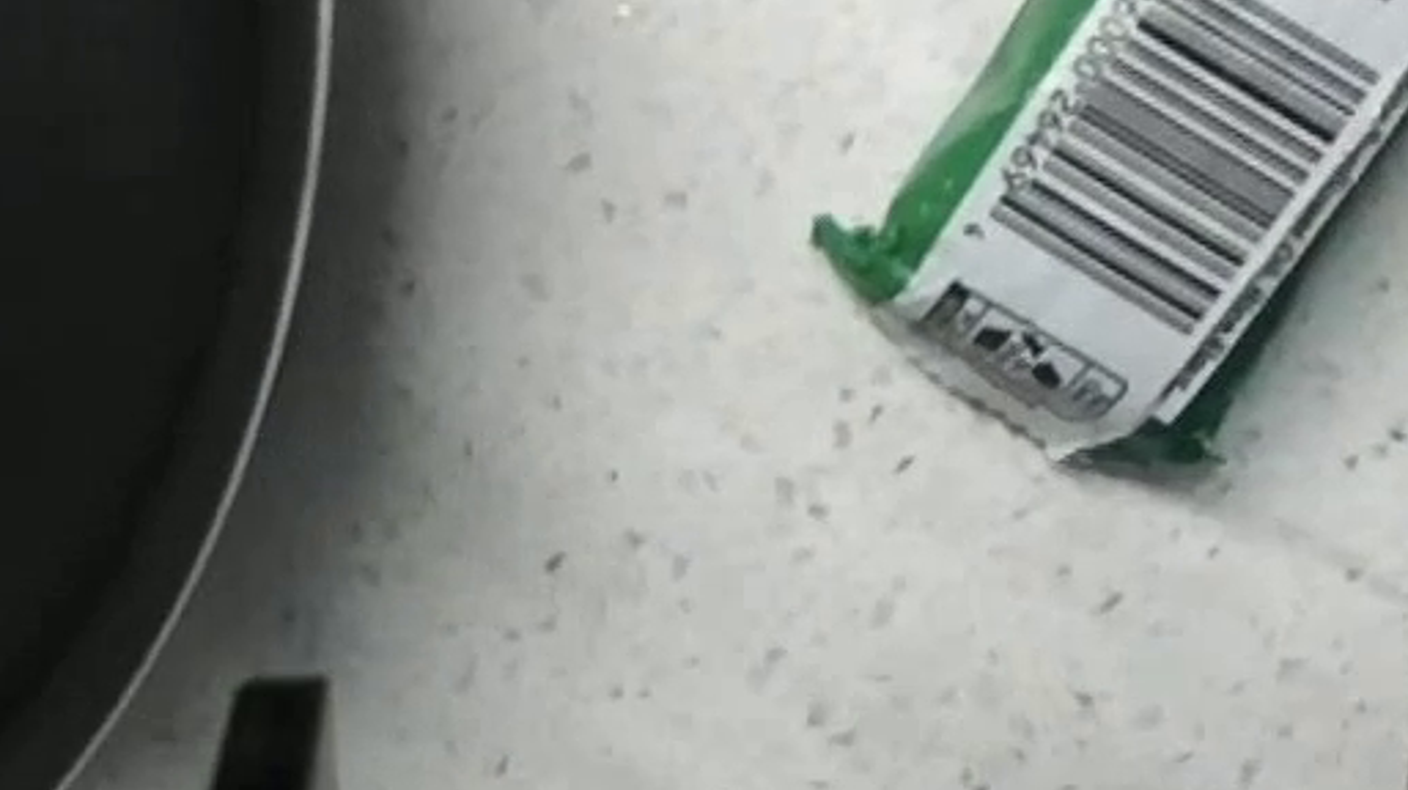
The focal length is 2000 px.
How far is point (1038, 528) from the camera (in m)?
0.246
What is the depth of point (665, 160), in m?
0.244
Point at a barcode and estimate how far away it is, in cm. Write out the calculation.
Location: (1156, 176)
Endpoints: (1091, 278), (1270, 9)
Size in pixels = sqrt((1270 - 1091)**2 + (278 - 9)**2) = 323 px
True size ~ 3.2 cm
Distance from the camera = focal length * true size / size in pixels = 2000 * 3.2 / 323 = 19.8 cm
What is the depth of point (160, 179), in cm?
24.8
